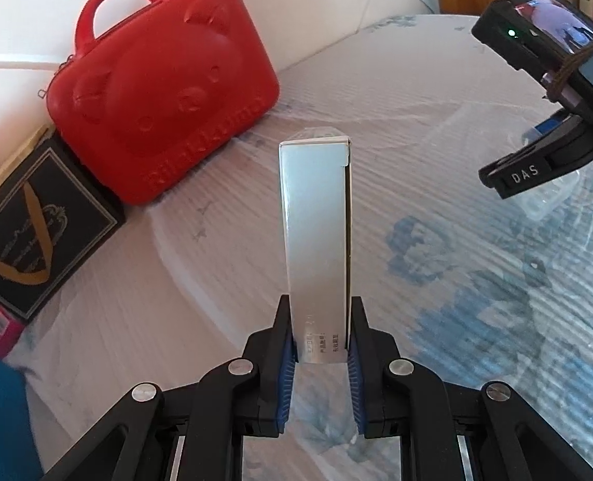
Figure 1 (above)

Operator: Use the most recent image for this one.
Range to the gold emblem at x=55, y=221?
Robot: 36.3cm
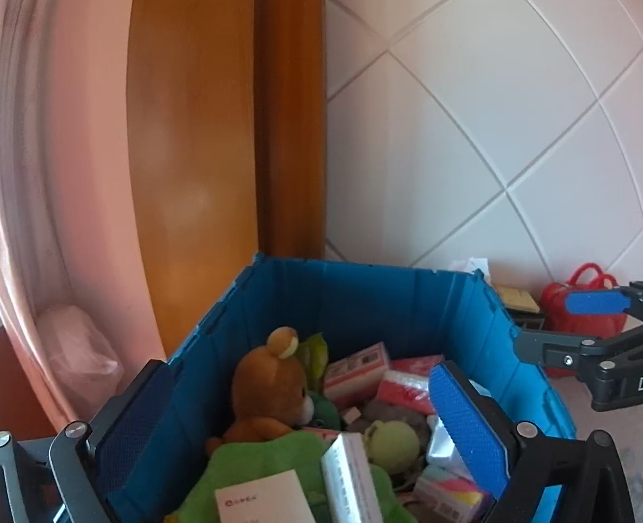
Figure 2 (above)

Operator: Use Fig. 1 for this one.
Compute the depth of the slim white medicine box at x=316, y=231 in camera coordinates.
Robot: 8.2cm
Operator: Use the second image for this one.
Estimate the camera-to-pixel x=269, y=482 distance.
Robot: 21.2cm
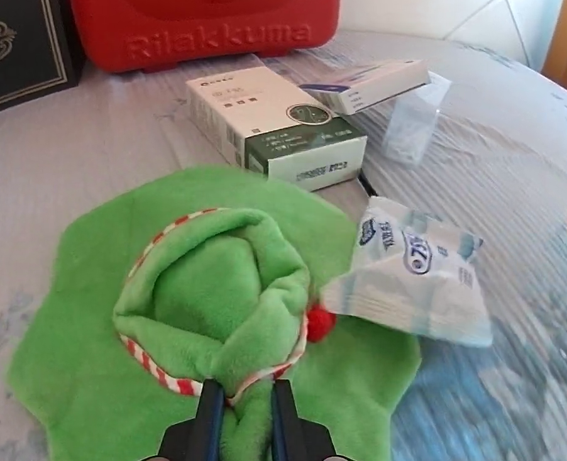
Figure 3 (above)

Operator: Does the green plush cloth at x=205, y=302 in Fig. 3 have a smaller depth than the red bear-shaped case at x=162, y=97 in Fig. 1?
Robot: Yes
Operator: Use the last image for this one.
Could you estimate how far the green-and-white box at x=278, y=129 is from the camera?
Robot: 24.5cm
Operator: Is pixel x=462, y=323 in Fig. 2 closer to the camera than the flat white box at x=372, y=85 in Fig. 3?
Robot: No
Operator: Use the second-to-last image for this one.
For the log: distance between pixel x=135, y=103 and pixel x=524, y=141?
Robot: 87.7cm
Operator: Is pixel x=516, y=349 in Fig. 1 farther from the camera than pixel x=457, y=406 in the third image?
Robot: Yes
